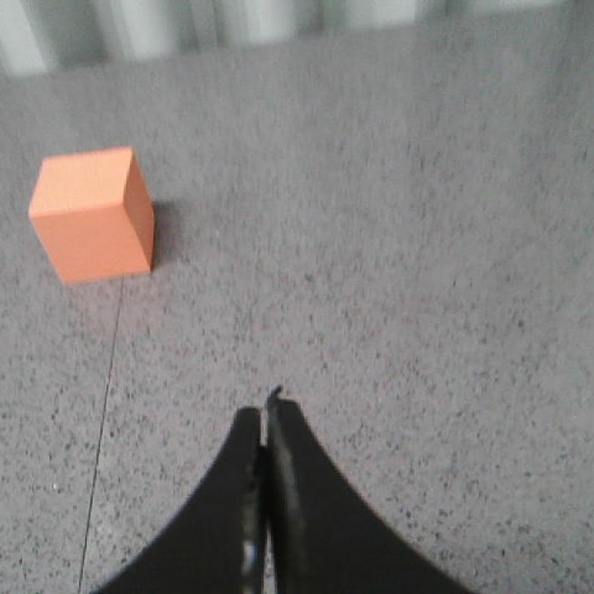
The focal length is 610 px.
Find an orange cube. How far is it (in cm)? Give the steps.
Position in the image: (94, 214)
Endpoints: (83, 152), (101, 278)
Apparent size = sqrt((101 - 83)^2 + (278 - 152)^2) = 127 px
Actual size ≈ 8.5 cm
Depth = focal length * actual size / apparent size = 610 * 8.5 / 127 = 40.8 cm
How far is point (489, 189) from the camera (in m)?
0.431
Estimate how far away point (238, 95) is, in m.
0.560
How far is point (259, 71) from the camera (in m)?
0.590
